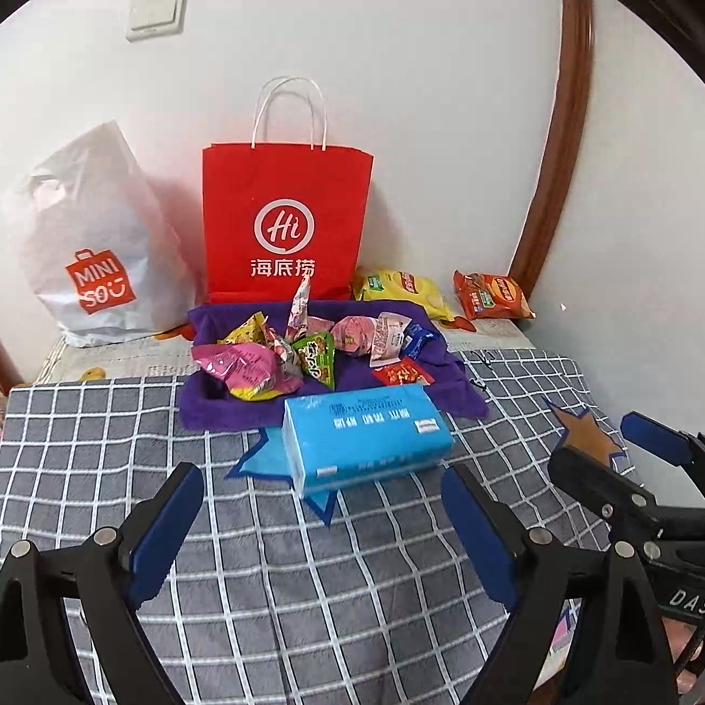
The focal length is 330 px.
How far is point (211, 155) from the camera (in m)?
0.340
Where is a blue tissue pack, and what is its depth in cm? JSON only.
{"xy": [361, 435], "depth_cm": 30.1}
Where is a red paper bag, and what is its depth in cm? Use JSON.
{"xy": [284, 217], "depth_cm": 42.4}
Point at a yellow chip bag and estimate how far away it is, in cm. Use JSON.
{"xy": [409, 289], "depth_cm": 57.8}
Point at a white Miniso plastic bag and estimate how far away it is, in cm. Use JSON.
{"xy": [96, 244], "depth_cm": 32.9}
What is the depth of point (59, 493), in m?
0.257
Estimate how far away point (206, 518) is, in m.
0.277
